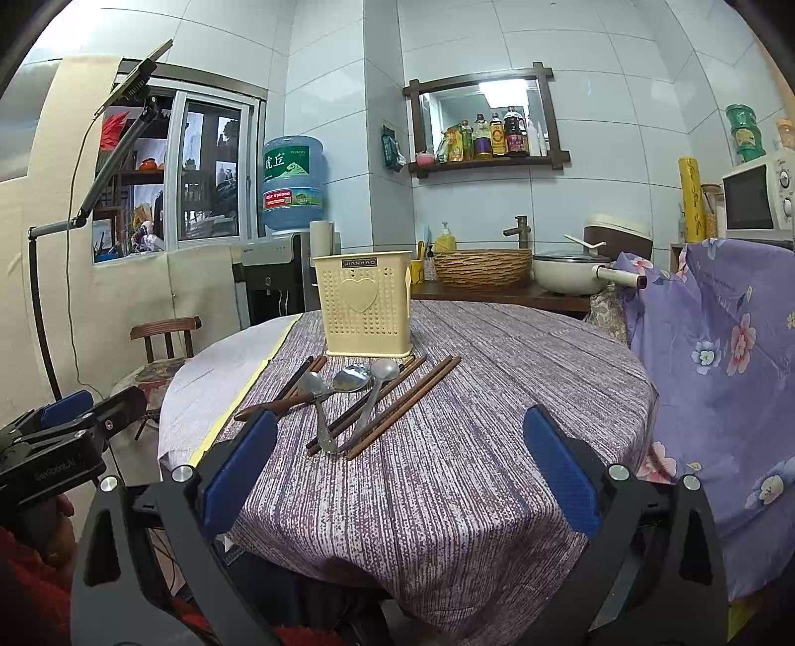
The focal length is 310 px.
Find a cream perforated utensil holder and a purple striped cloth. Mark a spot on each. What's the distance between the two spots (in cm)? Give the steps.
Cream perforated utensil holder: pixel (365, 290), depth ≈ 42.8 cm
Purple striped cloth: pixel (445, 514), depth ≈ 16.0 cm
Difference across the image ≈ 17.9 cm
Depth difference = 42.8 − 16.0 = 26.8 cm
Total distance = √(difference across the image² + depth difference²) = √(17.9² + 26.8²) = 32.2 cm
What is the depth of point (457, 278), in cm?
102.7
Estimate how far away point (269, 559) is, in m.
0.167
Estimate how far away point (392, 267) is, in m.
0.413
